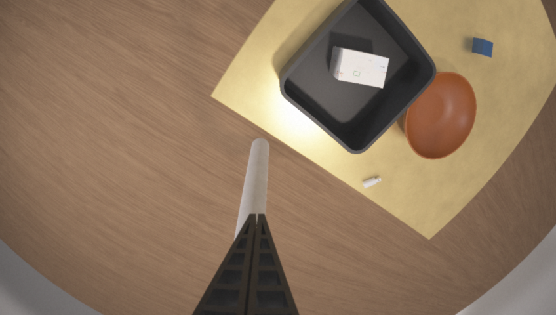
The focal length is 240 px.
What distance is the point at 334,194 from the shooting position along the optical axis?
55.67 inches

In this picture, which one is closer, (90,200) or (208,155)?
(208,155)

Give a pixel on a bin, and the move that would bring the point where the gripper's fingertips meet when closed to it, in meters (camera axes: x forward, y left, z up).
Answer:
(351,100), offset (0.296, -0.142, 0.134)

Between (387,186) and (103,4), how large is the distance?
1.47 m

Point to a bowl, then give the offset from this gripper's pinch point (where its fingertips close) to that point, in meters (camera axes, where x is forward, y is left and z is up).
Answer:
(441,117), offset (0.306, -0.353, 0.115)

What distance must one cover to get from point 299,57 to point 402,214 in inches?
18.52

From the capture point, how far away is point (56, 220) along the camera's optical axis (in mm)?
1600

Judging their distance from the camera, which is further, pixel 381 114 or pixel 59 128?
pixel 59 128

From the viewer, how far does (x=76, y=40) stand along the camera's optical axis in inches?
36.36

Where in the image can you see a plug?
(371, 182)

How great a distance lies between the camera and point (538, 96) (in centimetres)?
38.9

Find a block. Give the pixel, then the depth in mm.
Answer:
(482,47), 325 mm

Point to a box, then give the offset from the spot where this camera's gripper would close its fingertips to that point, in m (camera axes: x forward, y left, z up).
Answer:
(358, 67), offset (0.203, -0.127, 0.162)

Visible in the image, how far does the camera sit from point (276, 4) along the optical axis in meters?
0.34

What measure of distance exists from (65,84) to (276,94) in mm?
1463

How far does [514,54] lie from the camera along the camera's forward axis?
13.66 inches

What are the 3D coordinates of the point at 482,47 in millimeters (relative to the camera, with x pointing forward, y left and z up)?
(325, -401, 215)

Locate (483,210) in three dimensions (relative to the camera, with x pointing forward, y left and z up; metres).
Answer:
(1.558, -1.782, -0.458)

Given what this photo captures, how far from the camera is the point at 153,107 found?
3.748 feet

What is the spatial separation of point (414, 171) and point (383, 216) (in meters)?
1.16

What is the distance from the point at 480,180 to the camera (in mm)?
516

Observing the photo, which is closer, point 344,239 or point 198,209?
point 198,209
